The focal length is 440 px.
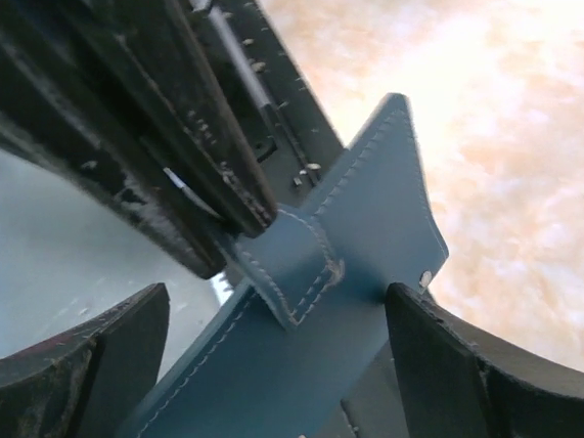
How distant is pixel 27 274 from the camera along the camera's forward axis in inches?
21.33

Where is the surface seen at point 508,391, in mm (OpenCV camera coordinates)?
(34, 27, 69)

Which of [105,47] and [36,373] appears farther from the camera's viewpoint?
[36,373]

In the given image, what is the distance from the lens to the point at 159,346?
0.14 metres

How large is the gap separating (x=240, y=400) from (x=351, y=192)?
0.199 ft

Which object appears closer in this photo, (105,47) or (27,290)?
(105,47)

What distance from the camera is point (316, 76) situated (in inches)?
16.03

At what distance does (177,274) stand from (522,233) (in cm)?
30.3

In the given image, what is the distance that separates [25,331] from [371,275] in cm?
53.2

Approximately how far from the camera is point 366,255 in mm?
126

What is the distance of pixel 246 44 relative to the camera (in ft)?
1.50

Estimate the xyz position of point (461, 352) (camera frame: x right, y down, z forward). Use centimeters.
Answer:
(3.4, 2.7, 8.8)

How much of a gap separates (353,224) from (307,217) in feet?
0.07

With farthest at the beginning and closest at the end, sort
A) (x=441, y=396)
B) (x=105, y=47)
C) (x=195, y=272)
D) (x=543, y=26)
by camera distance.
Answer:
(x=543, y=26)
(x=441, y=396)
(x=195, y=272)
(x=105, y=47)

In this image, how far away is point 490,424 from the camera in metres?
0.07

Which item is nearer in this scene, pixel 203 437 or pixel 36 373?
pixel 36 373

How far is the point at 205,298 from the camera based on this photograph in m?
0.41

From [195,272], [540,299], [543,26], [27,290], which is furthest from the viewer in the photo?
[27,290]

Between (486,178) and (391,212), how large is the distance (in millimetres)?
227

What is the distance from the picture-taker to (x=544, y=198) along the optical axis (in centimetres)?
30.2

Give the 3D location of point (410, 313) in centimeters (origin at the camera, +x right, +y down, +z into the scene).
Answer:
(3.3, 2.6, 12.1)

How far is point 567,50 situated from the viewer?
313 mm

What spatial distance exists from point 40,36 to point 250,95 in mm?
413
